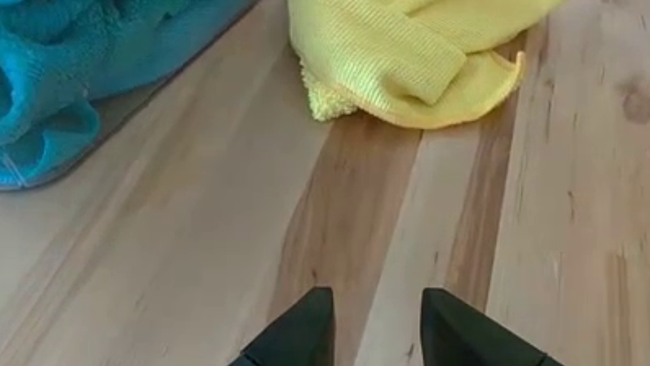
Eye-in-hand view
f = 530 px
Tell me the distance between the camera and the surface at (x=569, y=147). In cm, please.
27 cm
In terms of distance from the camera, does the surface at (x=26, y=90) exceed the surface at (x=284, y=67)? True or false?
False
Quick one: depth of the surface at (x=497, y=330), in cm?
8 cm
